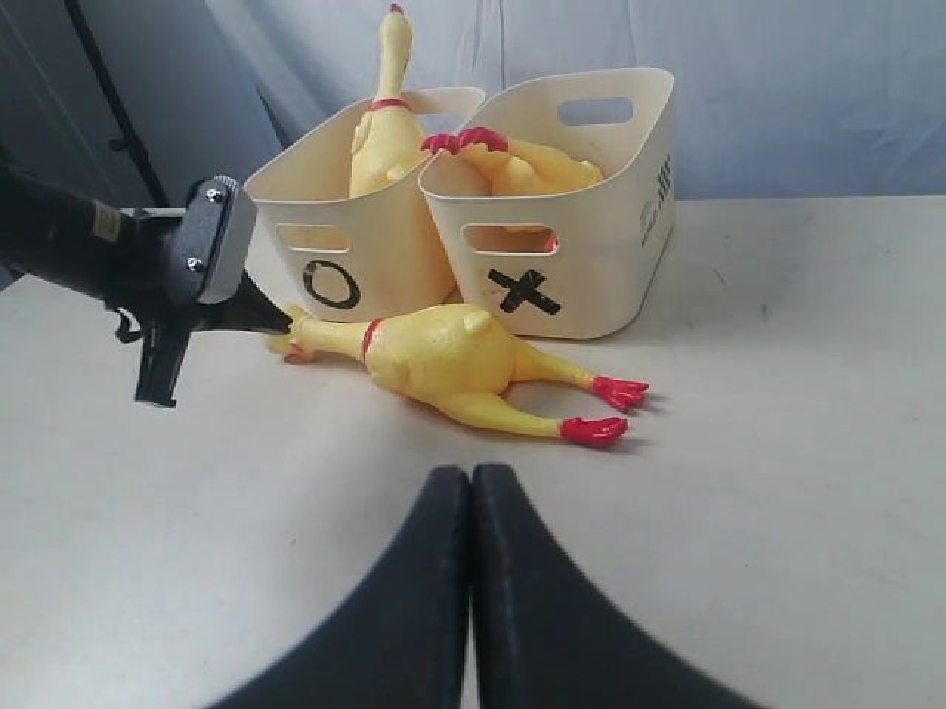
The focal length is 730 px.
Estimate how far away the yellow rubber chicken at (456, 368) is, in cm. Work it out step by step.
Actual size ≈ 8.5 cm
Opposite edges: (441, 411), (478, 306)
Apparent size = √((478 - 441)² + (411 - 306)²) = 111 px
Depth = focal length × actual size / apparent size = 730 × 8.5 / 111 = 55.9 cm
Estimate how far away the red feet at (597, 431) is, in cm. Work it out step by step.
Actual size ≈ 4.3 cm
Opposite edges: (562, 433), (624, 431)
Apparent size = √((624 - 562)² + (433 - 431)²) = 62 px
Depth = focal length × actual size / apparent size = 730 × 4.3 / 62 = 50.6 cm
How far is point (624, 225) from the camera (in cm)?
54.9
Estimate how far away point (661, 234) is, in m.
0.663
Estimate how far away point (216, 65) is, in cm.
125.1
